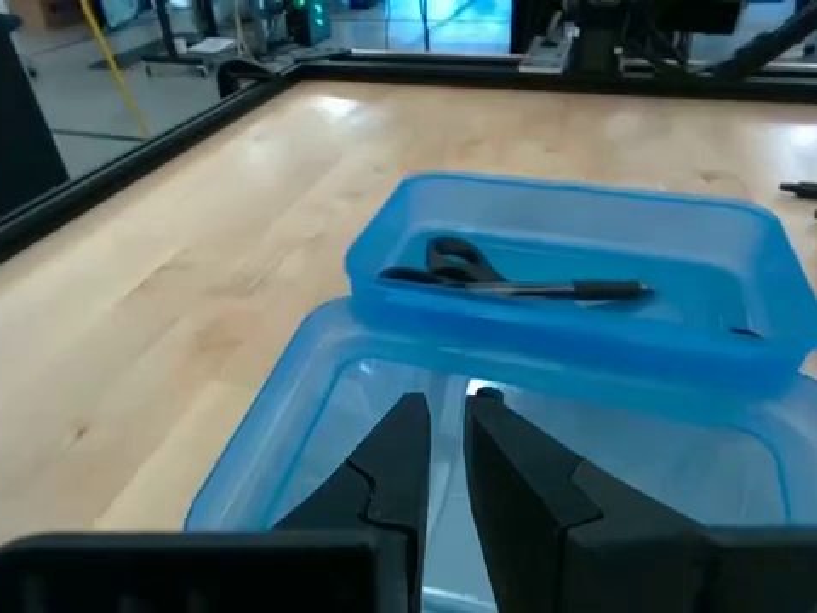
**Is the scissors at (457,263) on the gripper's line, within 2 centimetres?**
No.

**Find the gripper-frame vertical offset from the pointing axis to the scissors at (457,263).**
3.2 centimetres down.

